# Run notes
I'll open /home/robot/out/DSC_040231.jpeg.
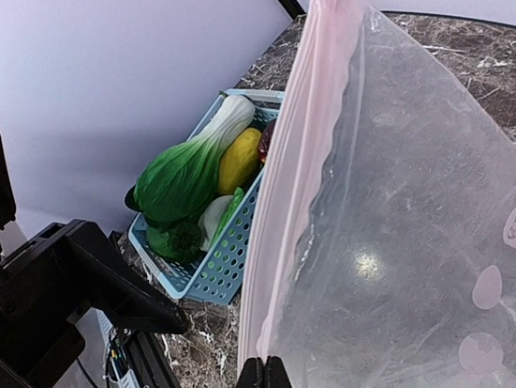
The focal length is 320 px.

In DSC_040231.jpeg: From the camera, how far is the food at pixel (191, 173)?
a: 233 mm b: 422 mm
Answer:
b
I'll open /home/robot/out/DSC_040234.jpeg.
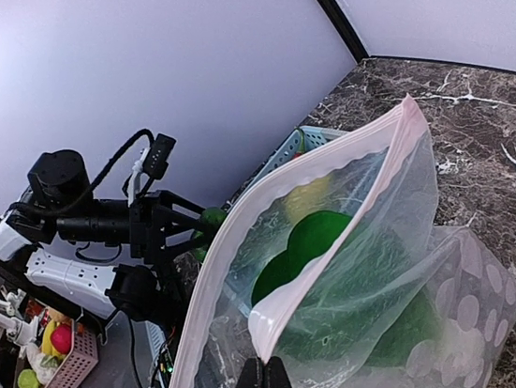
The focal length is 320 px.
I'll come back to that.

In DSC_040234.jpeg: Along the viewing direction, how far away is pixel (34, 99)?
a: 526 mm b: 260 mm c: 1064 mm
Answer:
a
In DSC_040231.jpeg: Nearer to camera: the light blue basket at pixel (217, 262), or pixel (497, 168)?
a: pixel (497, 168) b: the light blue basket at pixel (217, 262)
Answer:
a
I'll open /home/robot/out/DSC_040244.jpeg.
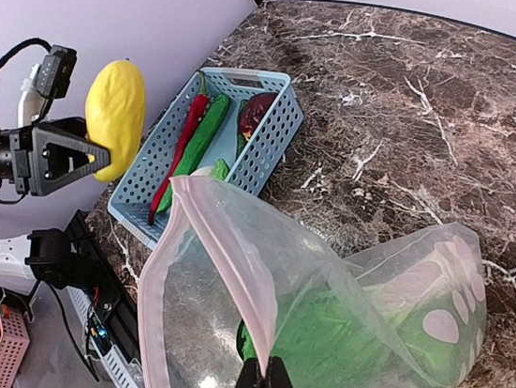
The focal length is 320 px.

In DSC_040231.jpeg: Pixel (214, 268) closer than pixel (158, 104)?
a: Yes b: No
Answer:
a
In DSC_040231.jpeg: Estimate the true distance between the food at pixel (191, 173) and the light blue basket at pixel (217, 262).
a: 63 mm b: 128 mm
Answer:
b
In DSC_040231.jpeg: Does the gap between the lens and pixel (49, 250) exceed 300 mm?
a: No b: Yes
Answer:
a
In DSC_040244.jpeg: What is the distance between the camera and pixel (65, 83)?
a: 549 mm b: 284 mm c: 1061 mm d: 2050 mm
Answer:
b
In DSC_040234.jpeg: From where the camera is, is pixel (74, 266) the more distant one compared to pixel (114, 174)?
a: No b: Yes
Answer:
a
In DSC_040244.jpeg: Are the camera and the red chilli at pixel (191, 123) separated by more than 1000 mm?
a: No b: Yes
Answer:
a
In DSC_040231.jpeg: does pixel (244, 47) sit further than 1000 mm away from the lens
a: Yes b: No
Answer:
b
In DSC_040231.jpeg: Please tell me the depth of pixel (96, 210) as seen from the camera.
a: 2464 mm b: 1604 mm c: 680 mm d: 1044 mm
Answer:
c
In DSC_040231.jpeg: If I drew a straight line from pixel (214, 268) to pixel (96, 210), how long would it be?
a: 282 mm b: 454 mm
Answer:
b
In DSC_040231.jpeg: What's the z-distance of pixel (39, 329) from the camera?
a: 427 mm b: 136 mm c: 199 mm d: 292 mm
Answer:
b
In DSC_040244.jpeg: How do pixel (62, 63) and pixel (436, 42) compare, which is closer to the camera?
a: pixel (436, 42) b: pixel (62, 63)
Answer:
b
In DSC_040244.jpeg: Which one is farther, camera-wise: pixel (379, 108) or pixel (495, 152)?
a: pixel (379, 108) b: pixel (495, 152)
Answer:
a
